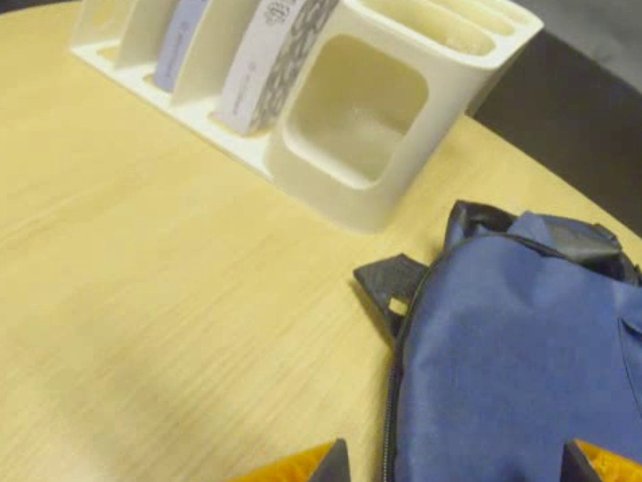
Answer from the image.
Query: Camera-to-white bookshelf at (352, 115) range, in millimeters? Roughly is fine.
Result: 298
Query: I'd like to know the distance between the blue schoolbag at (568, 412) and the white bookshelf at (352, 115). Give it in millimeters. Roughly is fine.
Result: 251
Query: For this image, is the camera closer to the blue schoolbag at (568, 412) or not, when compared with the surface at (387, 95)?
Result: Yes.
Query: Find the depth of the surface at (140, 72). Give it in millimeters. Roughly is fine.
Result: 402
Query: Between the surface at (455, 161) and the surface at (165, 336), how far is it, in millimeters? Roughly is fine.
Result: 376
